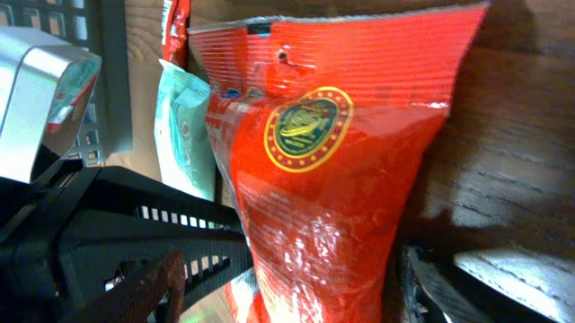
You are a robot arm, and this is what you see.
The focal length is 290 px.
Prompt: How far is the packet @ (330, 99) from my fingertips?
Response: 0.06 meters

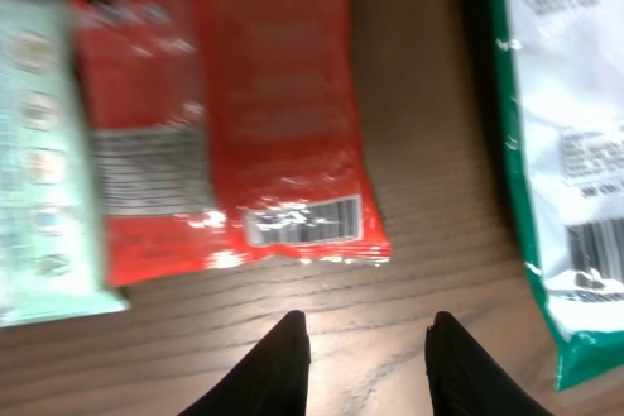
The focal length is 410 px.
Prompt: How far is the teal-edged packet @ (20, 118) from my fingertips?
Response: 0.13 meters

